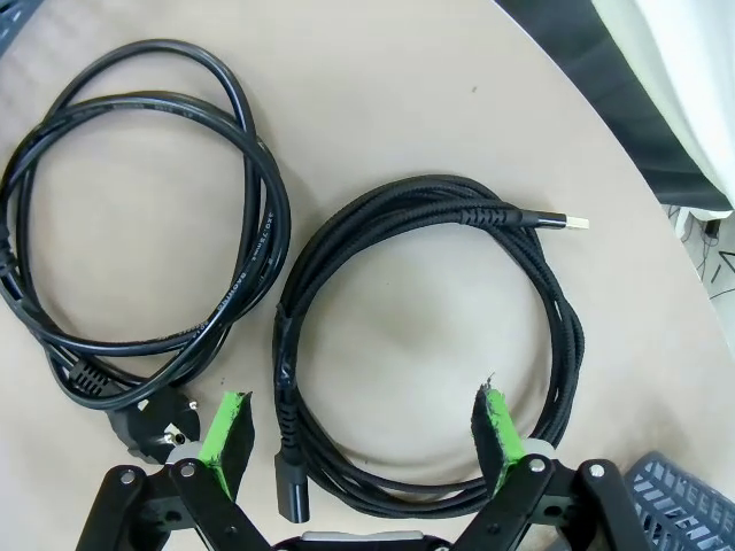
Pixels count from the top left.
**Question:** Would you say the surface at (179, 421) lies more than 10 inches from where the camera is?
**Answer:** No

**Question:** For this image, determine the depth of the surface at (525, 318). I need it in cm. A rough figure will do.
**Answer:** Approx. 20 centimeters

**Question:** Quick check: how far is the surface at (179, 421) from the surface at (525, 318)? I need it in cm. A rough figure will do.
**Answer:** Approx. 17 centimeters

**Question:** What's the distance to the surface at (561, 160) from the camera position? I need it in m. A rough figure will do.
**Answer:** Approx. 0.18 meters

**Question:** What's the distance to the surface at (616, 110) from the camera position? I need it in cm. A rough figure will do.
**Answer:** Approx. 18 centimeters

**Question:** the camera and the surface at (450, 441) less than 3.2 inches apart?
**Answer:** No

